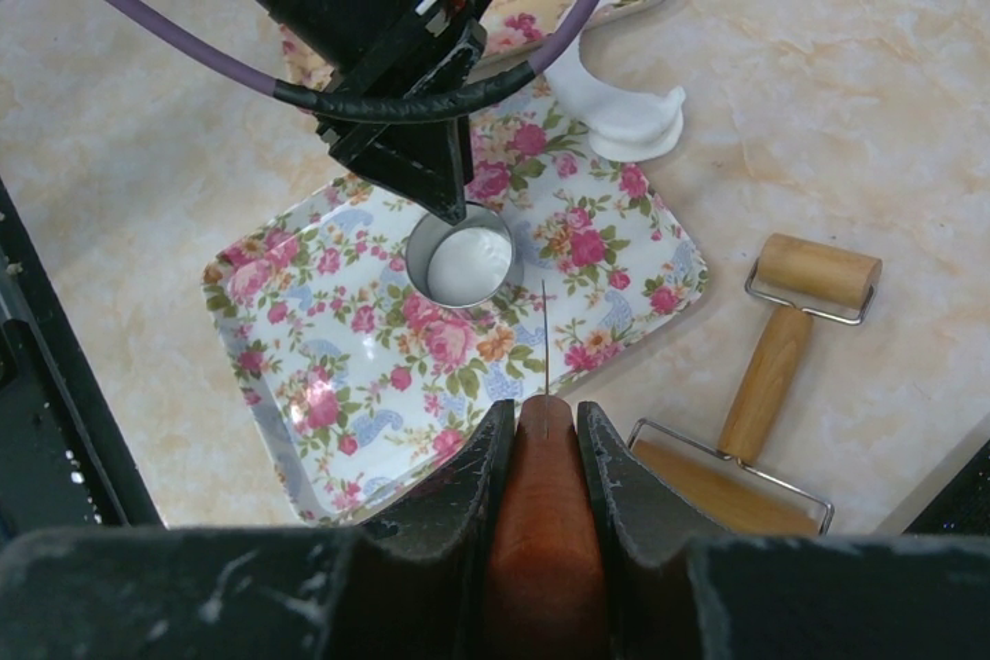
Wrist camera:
will need to grip the brown wooden handle seen at column 770, row 371, how wide is it
Report lengths in inches.
Answer:
I'd estimate 1.0 inches.
Work out how long the brown wooden handle seen at column 770, row 371 is. Report lengths in inches.
Answer:
I'd put the brown wooden handle seen at column 770, row 371 at 3.4 inches.
Compare the depth of the floral tray seen at column 374, row 371 and the small wooden roller seen at column 816, row 268. Which is farther?
Answer:
The floral tray, I'd say.
